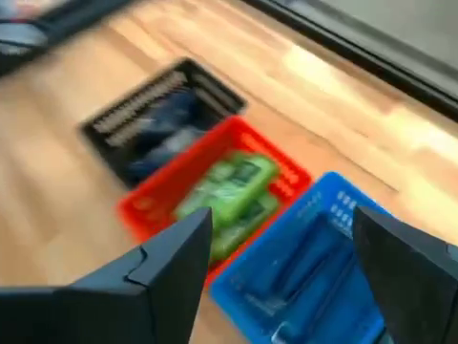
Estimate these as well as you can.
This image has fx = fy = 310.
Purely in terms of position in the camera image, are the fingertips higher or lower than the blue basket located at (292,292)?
higher
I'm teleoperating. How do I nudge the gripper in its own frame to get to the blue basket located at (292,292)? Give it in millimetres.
20 mm right; 151 mm down; 136 mm forward
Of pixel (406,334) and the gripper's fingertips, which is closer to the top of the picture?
the gripper's fingertips
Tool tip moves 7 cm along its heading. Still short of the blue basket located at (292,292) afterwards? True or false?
true
